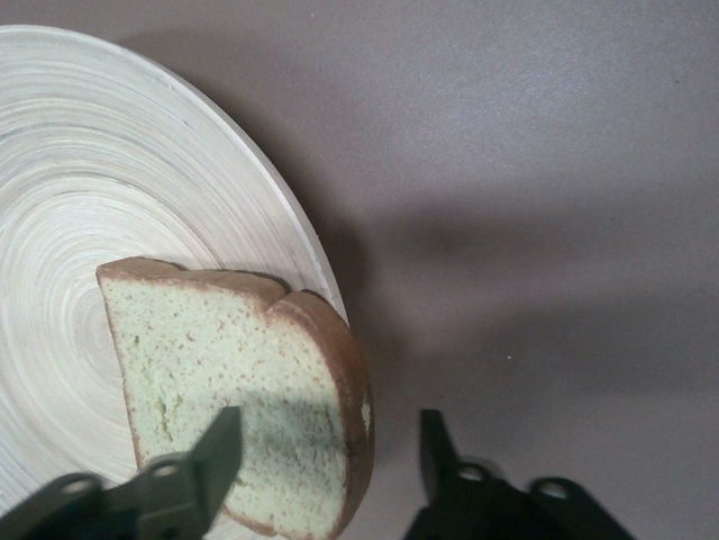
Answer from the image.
Input: What are the camera-frame x, y, z coordinates of the bread, in inches? The axes are x right, y down, z forward.
Output: (-2.5, 1.1, 7.0)
